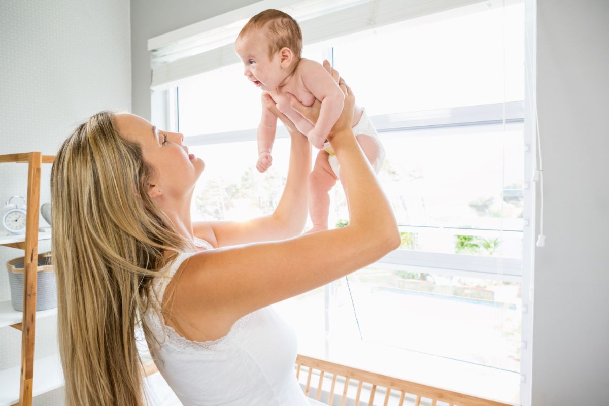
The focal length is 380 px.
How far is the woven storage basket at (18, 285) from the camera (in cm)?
199.5
